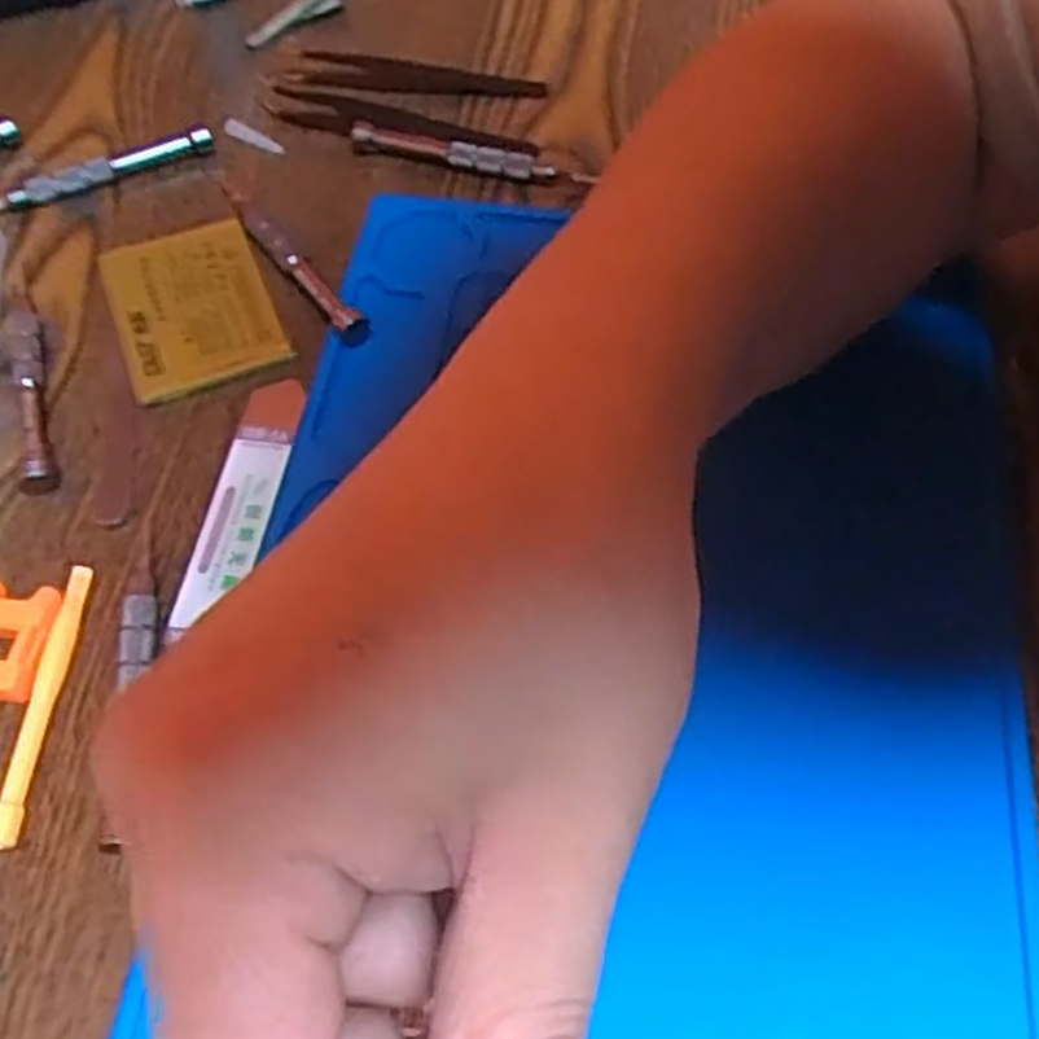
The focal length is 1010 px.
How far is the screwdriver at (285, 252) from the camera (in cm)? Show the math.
Edge pixels: (220, 184), (367, 334)
Physical size across the line of sight ~ 7.8 cm
Size in the image = sqrt((367 - 220)**2 + (334 - 184)**2) = 210 px
Depth = focal length * physical size / size in the image = 1010 * 7.8 / 210 = 37.5 cm
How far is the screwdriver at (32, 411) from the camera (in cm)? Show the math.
Edge pixels: (22, 306), (41, 493)
Physical size across the line of sight ~ 6.5 cm
Size in the image = sqrt((41 - 22)**2 + (493 - 306)**2) = 188 px
Depth = focal length * physical size / size in the image = 1010 * 6.5 / 188 = 34.9 cm
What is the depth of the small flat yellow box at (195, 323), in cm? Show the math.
Edge pixels: (117, 335), (266, 286)
Physical size across the line of sight ~ 5.7 cm
Size in the image = sqrt((266 - 117)**2 + (335 - 286)**2) = 157 px
Depth = focal length * physical size / size in the image = 1010 * 5.7 / 157 = 36.7 cm
